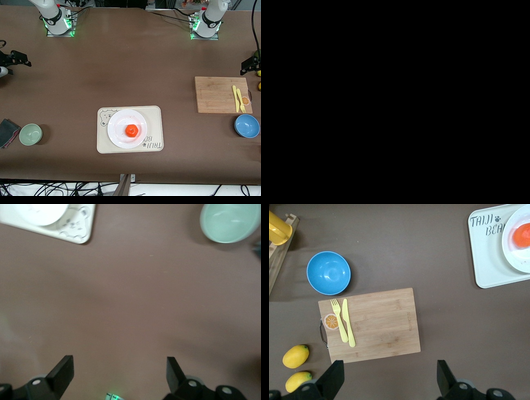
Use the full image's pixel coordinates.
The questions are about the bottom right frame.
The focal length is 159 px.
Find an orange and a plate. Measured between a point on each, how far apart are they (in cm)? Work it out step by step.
Orange: at (521, 235), depth ≈ 52.7 cm
Plate: at (517, 260), depth ≈ 56.5 cm
Offset in the image plane ≈ 7.4 cm
Depth offset = 56.5 - 52.7 = 3.8 cm
Total distance = √(offset in the image plane² + depth offset²) = √(7.4² + 3.8²) = 8.3 cm
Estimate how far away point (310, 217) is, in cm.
51.6
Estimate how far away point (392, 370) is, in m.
0.600
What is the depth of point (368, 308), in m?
0.552
